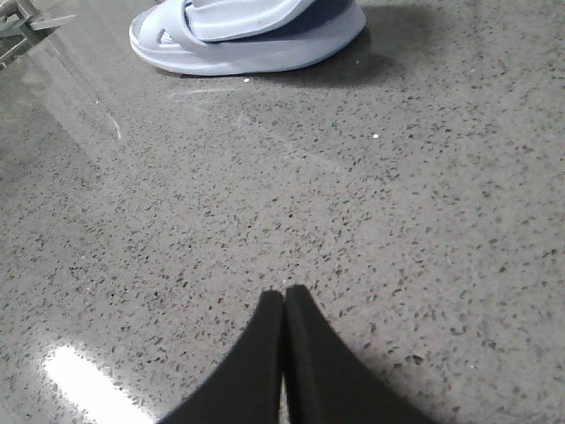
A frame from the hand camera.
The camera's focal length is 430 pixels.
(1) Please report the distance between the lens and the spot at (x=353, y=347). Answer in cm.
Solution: Somewhere near 15.4 cm.
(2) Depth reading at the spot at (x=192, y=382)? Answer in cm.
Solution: Estimated at 17.0 cm.
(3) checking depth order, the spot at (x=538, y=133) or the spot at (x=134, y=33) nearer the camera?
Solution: It's the spot at (x=538, y=133).
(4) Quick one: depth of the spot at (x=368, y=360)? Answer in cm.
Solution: Roughly 14.8 cm from the viewpoint.
